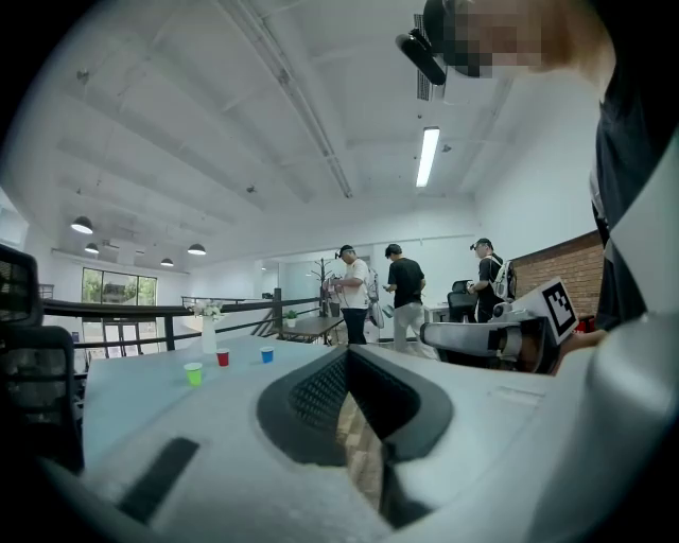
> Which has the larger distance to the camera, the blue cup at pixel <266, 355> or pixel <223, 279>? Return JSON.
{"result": "pixel <223, 279>"}
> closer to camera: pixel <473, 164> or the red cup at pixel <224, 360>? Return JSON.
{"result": "red cup at pixel <224, 360>"}
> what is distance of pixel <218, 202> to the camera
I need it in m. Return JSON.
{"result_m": 3.43}
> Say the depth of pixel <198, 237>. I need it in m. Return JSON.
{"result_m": 4.63}
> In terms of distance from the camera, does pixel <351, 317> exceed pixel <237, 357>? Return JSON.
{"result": true}
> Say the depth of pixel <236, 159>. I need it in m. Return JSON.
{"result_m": 2.33}
